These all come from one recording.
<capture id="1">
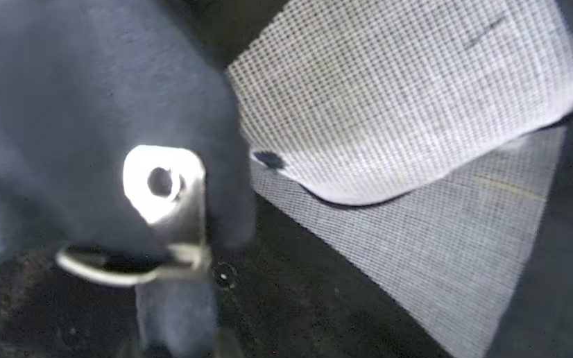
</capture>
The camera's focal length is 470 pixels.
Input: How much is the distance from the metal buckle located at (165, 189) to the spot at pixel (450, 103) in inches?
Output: Approximately 2.7 in
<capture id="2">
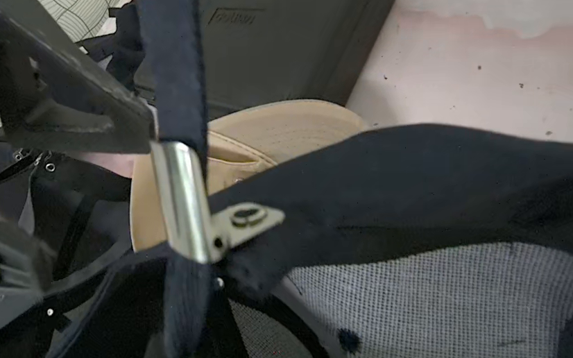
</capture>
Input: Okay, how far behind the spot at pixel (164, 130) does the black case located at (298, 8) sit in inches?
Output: Approximately 13.0 in
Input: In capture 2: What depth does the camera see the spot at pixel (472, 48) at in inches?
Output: Approximately 15.6 in
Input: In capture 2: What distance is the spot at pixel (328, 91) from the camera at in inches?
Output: Approximately 15.4 in
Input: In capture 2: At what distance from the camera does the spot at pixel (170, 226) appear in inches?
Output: Approximately 3.3 in
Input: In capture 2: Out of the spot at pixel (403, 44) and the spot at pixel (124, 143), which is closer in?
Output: The spot at pixel (124, 143)
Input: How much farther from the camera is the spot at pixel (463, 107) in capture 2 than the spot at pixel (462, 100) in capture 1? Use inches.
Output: 10.5 in
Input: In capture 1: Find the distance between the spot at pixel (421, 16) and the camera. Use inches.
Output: Approximately 4.1 in
